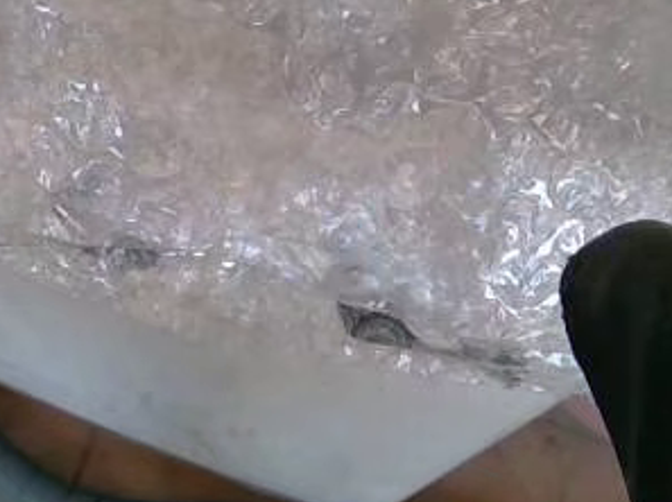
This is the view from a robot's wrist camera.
Is the point at 442,10 less than 0.096 metres away from where the picture was taken?
no
depth of the point at 164,41
0.144 metres
Of the point at 14,419 and the point at 659,204, which one is farther from the camera?
the point at 14,419
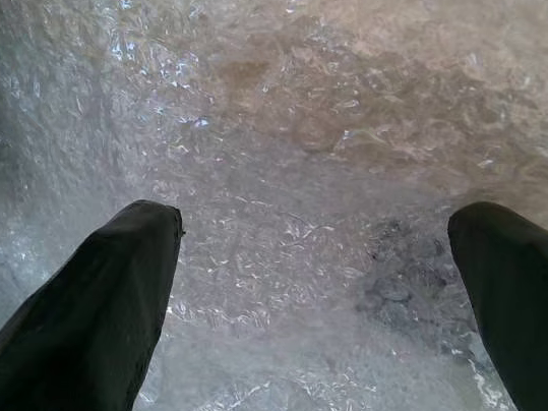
Is the bubble wrap near 309,135 less than 0.076 metres away from where the picture was taken?
no
depth of the point at 315,197
0.115 metres
Of the point at 82,164 and the point at 299,137, which one is farther from the camera?
the point at 82,164
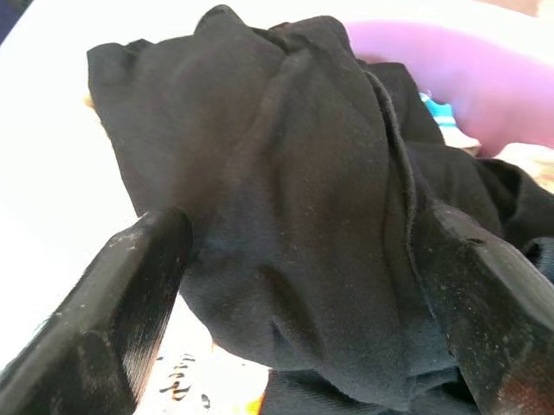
Is the black garment near 286,189 less than 0.21 metres away from where the picture was taken?
yes
depth of the point at 277,177
0.101 metres
Of the point at 142,82 and the point at 397,310, which one is farther from the camera?
the point at 142,82
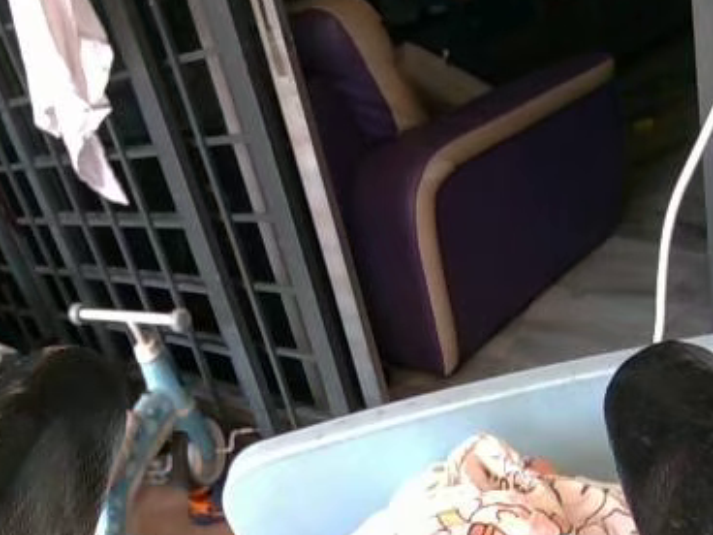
Is the point at 216,28 less than 0.65 metres away from where the picture was taken?
no
depth of the point at 84,88
1.316 metres
